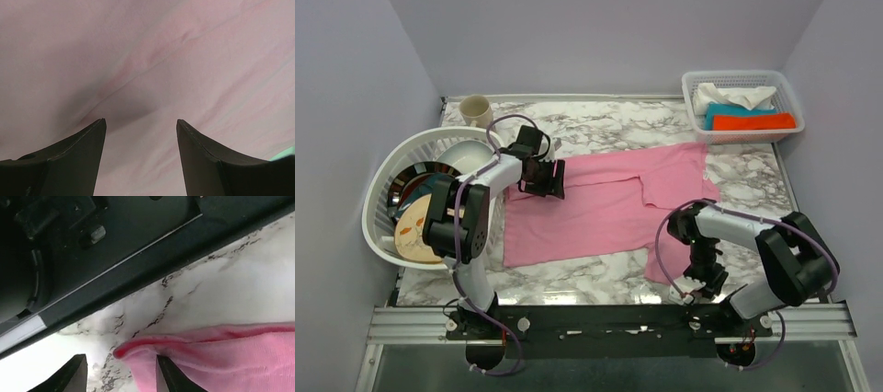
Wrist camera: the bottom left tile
Question: Distance from the end of the fingers to the shirt at pixel [275, 365], please.
Answer: ~2.7 inches

